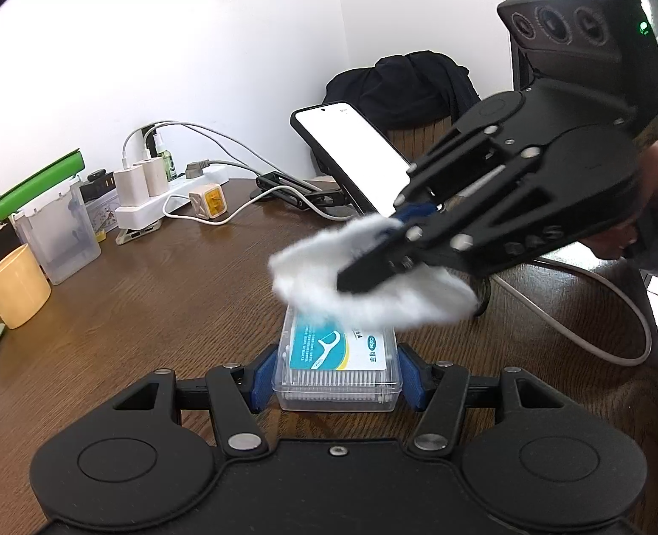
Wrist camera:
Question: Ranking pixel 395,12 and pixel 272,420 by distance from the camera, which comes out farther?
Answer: pixel 395,12

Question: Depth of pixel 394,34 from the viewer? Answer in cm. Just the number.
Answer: 143.5

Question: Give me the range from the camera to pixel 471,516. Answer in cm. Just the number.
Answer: 3.8

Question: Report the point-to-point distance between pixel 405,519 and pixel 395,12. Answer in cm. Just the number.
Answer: 203.0

